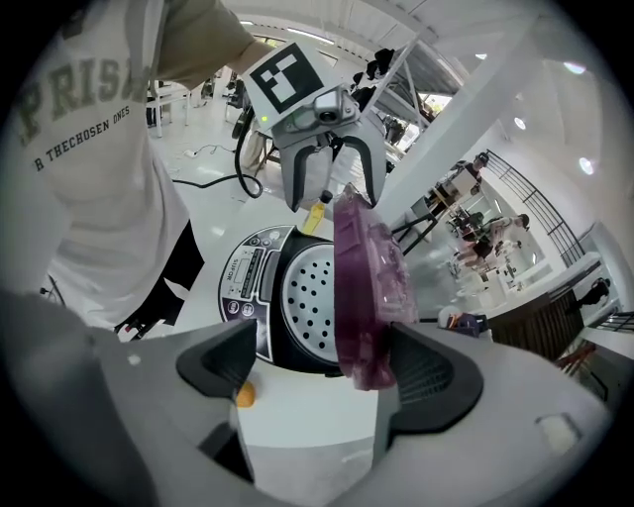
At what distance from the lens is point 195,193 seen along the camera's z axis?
4.146ft

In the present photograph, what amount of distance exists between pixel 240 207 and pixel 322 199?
135.5 cm

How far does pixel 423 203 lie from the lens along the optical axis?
1.062m

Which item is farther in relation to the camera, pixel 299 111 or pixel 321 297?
pixel 321 297

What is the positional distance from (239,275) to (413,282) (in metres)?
1.845

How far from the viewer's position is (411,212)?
1.205 m

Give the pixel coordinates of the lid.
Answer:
(367, 286)

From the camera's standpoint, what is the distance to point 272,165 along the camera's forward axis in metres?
2.014

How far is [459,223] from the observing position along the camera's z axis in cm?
364.5

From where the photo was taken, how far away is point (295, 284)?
289mm

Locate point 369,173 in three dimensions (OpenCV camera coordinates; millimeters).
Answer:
(57, -91, 163)

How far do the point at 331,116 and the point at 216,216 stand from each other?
5.085ft

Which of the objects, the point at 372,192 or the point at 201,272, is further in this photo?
the point at 201,272

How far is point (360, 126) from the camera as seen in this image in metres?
0.135

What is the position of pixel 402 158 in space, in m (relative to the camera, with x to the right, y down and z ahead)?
(0.641, -0.716, 0.982)

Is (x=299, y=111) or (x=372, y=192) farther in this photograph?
(x=372, y=192)

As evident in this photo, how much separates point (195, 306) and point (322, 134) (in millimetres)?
444

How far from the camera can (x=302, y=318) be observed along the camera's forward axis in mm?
256
